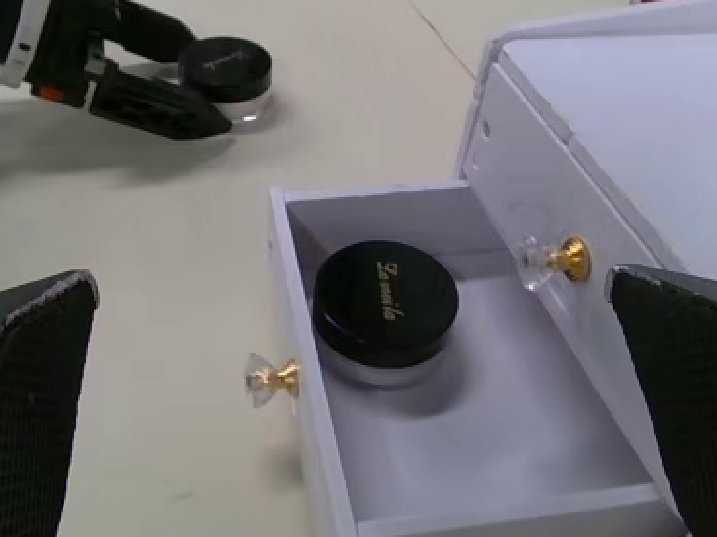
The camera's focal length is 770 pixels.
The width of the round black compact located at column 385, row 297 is 5.0 cm.
